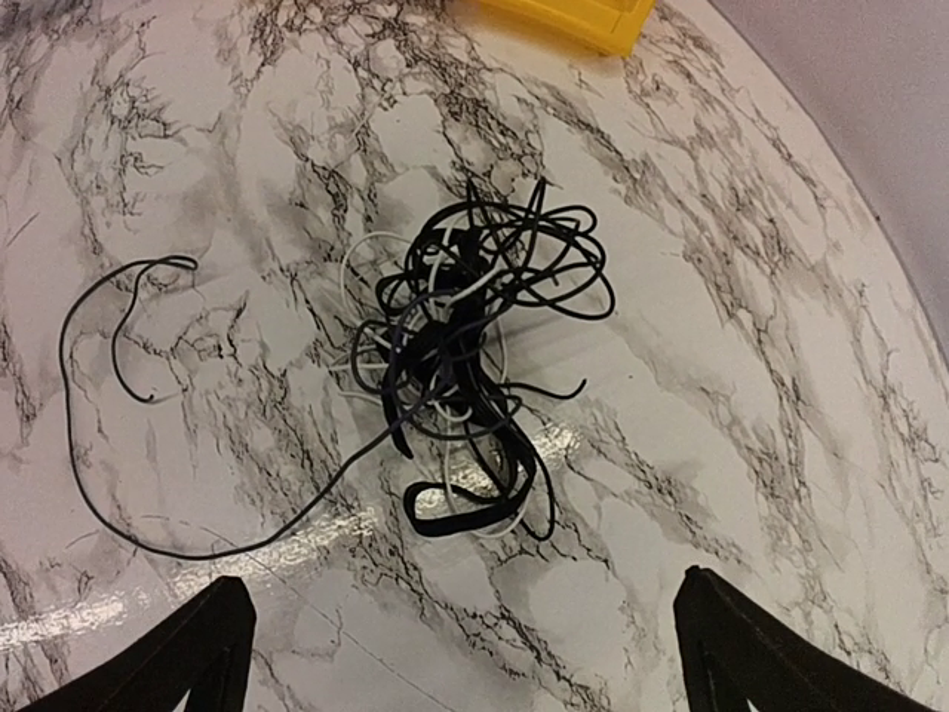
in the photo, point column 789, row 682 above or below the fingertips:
below
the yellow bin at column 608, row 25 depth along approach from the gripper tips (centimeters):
27.5
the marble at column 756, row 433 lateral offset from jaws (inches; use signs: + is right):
6.2
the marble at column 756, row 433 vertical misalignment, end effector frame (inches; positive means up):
-2.2
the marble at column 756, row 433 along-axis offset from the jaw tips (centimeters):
13.5
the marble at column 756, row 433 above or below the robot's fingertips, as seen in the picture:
above
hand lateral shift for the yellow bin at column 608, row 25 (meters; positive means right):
0.094
